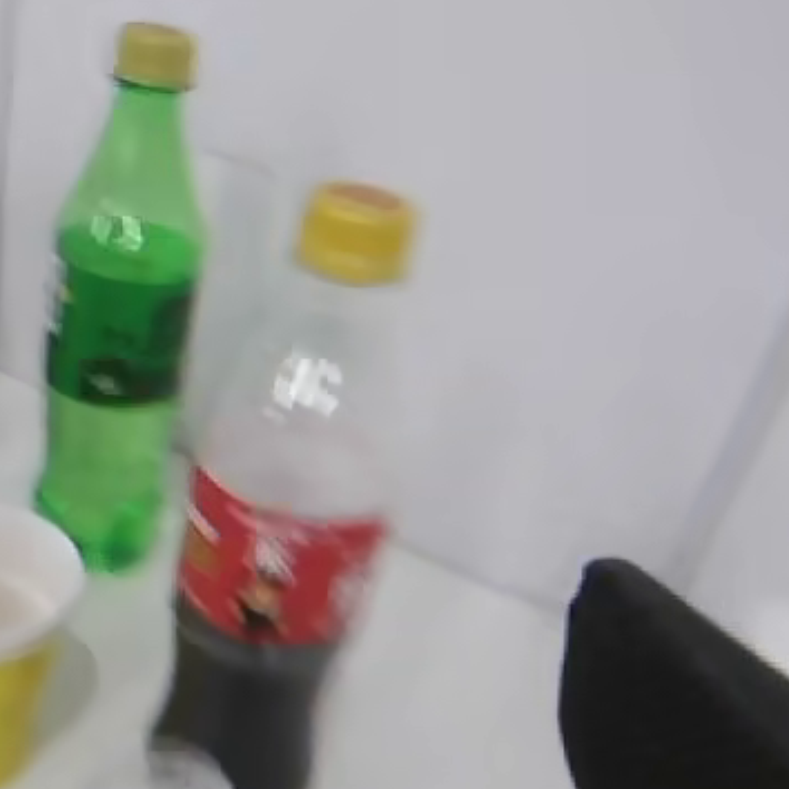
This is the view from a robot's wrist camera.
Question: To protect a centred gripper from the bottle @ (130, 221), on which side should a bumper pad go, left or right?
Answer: left

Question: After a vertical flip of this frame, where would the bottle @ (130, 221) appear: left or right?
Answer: left

